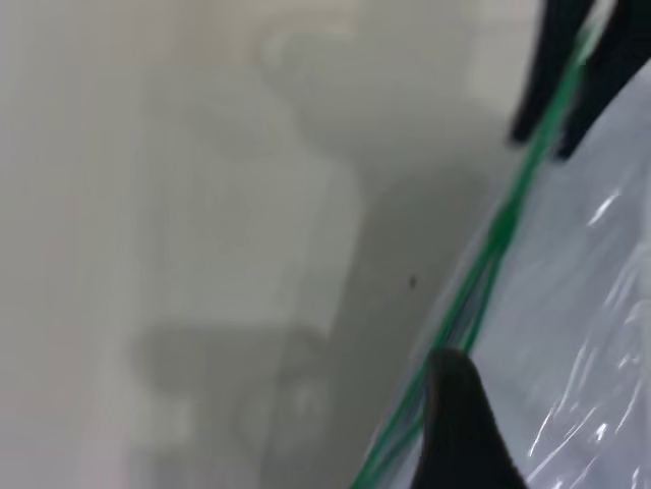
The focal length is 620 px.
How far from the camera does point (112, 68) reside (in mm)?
340

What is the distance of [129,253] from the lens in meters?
0.32

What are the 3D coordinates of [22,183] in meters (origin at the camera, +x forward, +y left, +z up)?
(0.324, 0.160, 0.035)

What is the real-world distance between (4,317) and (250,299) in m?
0.12

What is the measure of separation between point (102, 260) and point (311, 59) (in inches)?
6.34

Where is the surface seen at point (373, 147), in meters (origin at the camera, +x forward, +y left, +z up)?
(0.353, -0.023, 0.059)

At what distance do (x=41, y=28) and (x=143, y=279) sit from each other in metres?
0.14

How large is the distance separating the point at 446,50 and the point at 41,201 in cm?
24.1

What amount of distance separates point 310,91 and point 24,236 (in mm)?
171

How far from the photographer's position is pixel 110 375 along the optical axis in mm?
313

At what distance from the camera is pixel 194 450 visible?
311 millimetres

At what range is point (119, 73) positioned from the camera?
34.1 cm

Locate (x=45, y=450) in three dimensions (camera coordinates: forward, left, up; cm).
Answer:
(30.5, 13.9, -9.6)

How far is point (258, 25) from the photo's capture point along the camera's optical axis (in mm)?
358

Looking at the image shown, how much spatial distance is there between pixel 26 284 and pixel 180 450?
0.372 ft

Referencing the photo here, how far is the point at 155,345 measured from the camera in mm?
318

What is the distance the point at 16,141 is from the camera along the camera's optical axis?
327mm

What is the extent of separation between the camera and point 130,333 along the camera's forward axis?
0.32 metres
